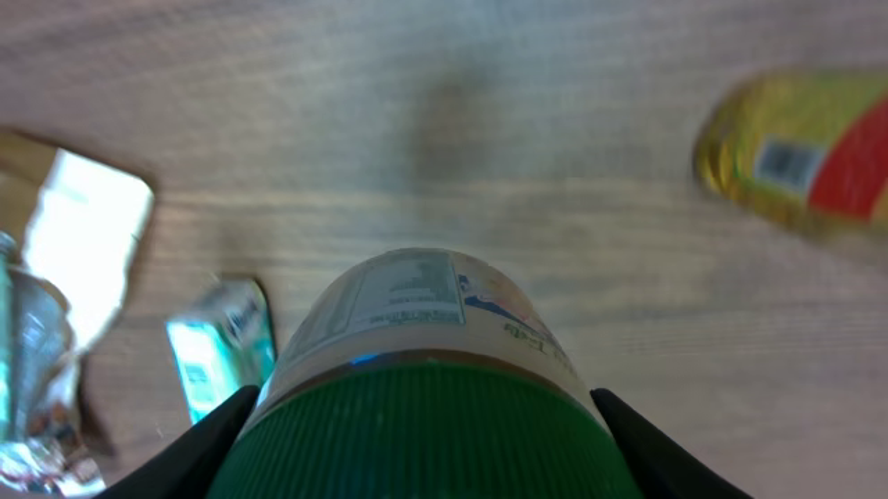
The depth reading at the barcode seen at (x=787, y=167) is 17 cm.
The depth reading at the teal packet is 21 cm.
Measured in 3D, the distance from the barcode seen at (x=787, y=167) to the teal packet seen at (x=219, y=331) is 25 cm.
